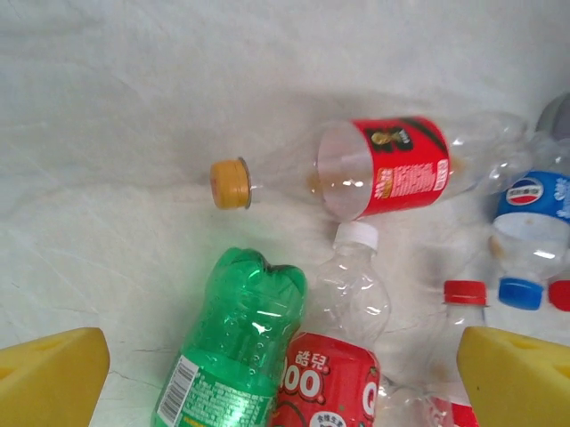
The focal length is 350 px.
If the blue cap at (519, 292) is going to bump into the yellow cap at (229, 183) by moving sideways, it has to move which way in the picture, left or right? Left.
Which edge of the image, right or left, should be trimmed inward to remove the blue cap at (519, 292) while keeping the yellow cap at (229, 183)? Right.
